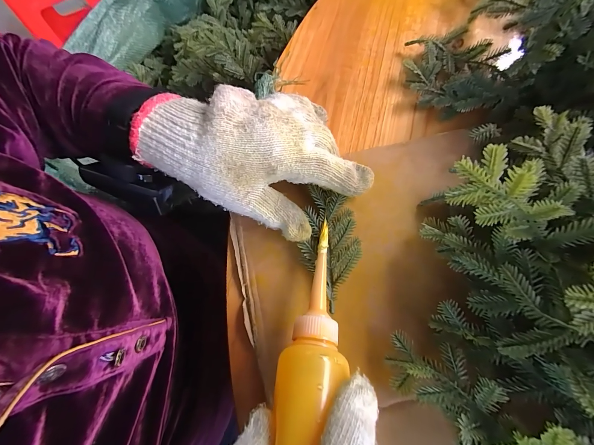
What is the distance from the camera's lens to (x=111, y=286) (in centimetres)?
19.0

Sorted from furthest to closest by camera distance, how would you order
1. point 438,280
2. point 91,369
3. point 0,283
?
1. point 438,280
2. point 91,369
3. point 0,283

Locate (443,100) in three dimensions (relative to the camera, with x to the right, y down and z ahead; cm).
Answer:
(14.5, -12.1, 26.6)

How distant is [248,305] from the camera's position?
0.221 metres

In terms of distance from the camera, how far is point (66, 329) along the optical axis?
0.157m

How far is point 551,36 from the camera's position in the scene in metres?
0.219

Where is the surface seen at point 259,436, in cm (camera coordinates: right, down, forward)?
(-1.9, 10.8, 13.5)

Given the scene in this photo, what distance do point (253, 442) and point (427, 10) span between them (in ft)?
1.502

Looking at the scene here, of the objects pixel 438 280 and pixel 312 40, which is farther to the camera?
pixel 312 40

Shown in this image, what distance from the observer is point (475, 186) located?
153mm

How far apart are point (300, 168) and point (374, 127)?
0.131 metres

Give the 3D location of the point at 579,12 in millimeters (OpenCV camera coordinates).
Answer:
(220, -163, 208)

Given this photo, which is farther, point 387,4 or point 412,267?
point 387,4

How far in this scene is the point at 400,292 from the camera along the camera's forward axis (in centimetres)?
21.7

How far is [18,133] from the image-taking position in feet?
0.661

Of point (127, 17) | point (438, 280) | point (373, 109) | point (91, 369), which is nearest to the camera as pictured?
point (91, 369)

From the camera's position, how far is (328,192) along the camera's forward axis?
236 mm

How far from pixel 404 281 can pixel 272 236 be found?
116 millimetres

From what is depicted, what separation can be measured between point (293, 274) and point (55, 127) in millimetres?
232

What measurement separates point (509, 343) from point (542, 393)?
0.135 feet

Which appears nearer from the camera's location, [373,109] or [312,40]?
[373,109]

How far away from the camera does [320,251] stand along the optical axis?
20.9 cm

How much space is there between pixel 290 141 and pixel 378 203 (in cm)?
10.4
